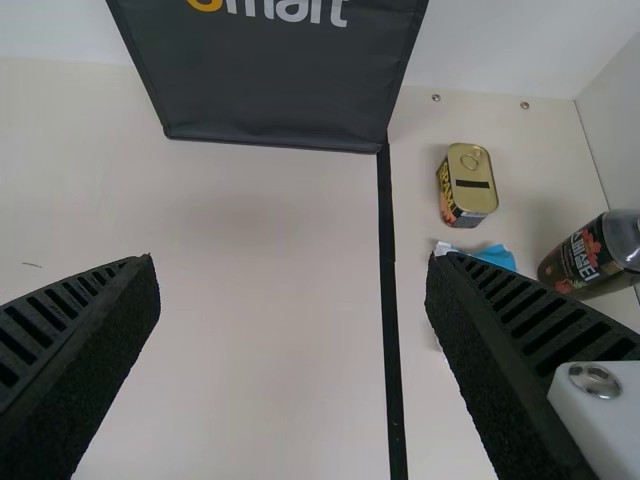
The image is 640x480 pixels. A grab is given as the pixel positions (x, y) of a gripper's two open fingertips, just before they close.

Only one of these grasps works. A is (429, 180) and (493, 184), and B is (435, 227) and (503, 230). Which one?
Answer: A

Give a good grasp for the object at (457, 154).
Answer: [[433, 203], [495, 220]]

